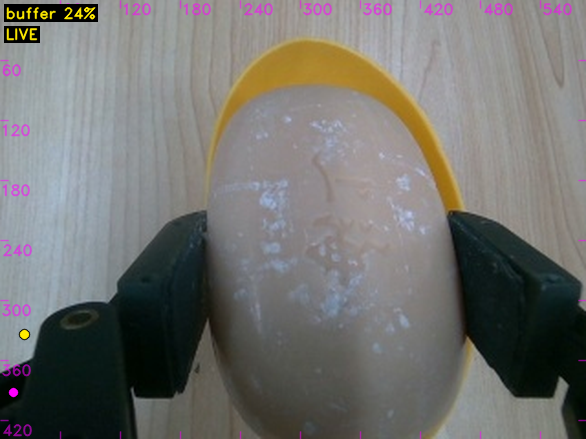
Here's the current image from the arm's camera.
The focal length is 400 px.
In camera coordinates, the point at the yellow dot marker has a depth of 162 mm.
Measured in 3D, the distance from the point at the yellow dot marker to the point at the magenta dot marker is 121 mm.
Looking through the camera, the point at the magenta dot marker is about 63 mm away.
